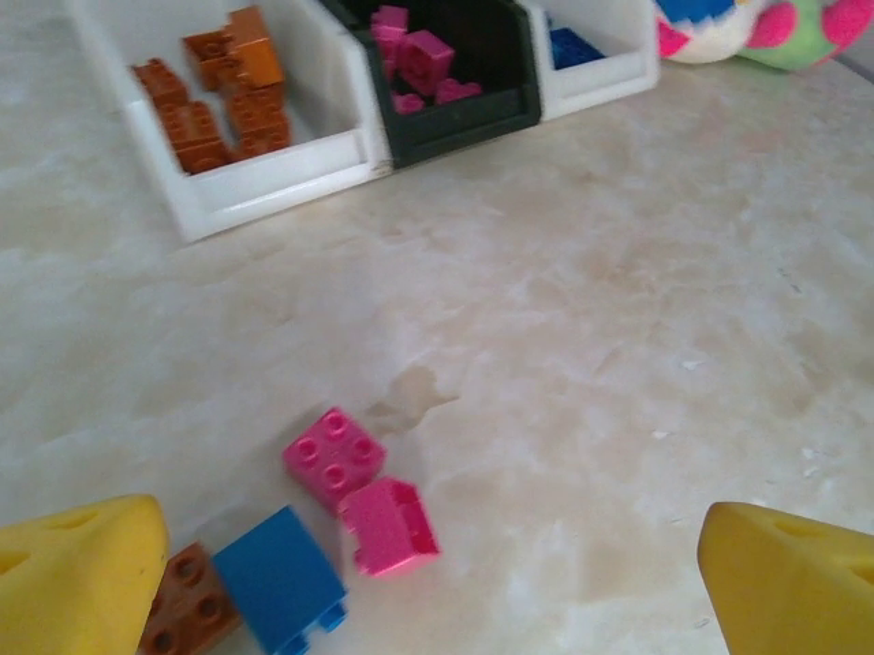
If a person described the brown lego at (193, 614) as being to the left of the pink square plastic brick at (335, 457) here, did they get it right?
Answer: yes
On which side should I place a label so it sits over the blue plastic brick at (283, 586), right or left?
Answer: left
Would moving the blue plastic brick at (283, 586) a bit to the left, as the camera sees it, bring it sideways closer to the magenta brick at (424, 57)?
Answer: no
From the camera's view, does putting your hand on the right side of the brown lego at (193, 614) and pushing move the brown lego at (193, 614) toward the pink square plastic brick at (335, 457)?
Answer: no
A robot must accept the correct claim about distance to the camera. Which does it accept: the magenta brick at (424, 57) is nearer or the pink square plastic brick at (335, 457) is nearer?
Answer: the pink square plastic brick is nearer
